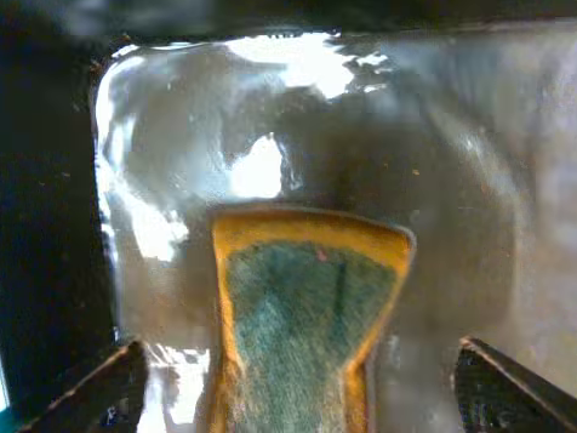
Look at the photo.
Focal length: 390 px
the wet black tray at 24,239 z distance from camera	9 cm.
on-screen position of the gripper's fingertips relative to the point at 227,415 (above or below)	Above.
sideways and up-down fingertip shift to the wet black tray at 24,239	Left: 7 cm and up: 3 cm.
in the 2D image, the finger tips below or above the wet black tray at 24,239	Below.
